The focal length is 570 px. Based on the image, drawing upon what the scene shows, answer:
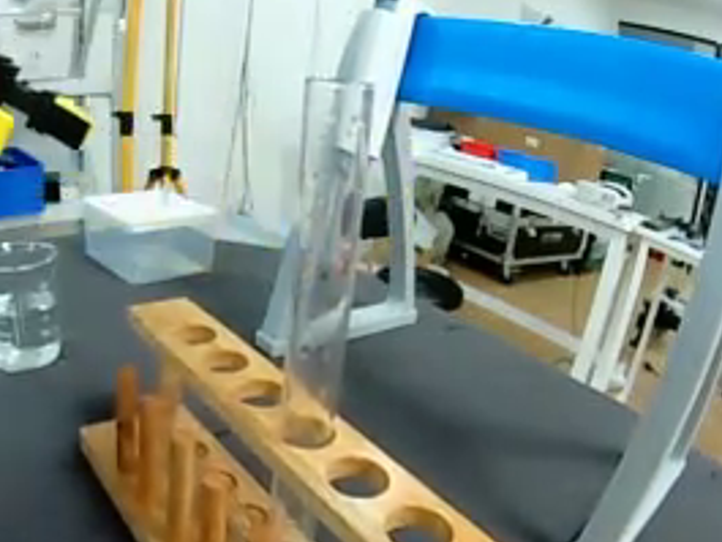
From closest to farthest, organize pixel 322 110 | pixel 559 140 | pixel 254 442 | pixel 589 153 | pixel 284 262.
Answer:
1. pixel 322 110
2. pixel 254 442
3. pixel 284 262
4. pixel 559 140
5. pixel 589 153

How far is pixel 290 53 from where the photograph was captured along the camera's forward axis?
2753 mm

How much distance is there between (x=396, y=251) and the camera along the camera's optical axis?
0.518m

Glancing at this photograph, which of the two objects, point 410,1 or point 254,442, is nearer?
point 254,442

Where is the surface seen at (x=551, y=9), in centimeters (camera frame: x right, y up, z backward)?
(169.9, 221.6, -433.1)

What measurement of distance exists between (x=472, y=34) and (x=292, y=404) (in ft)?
0.892

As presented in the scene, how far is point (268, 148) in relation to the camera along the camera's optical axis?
2823 mm

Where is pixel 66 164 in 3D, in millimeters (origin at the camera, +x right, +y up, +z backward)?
(-1158, 471, -2095)

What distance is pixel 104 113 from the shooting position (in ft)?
6.887

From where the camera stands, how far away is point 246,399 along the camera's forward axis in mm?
232

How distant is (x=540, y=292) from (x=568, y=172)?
2.438ft

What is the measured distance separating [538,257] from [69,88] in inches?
111.47

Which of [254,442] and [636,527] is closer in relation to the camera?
[254,442]

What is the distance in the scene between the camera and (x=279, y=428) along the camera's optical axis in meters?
0.206

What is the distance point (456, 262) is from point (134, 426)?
3.440 meters

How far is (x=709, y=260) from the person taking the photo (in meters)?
0.240

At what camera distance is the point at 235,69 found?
256.4 centimetres

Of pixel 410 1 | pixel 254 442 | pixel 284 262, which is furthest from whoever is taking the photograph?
pixel 284 262

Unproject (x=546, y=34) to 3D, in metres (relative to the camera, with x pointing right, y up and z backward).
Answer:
(0.117, 0.143, -0.315)

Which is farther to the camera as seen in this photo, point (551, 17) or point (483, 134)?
point (551, 17)

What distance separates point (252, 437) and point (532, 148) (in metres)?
3.186

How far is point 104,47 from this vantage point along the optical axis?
191.8 cm

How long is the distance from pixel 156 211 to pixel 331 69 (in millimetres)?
2606
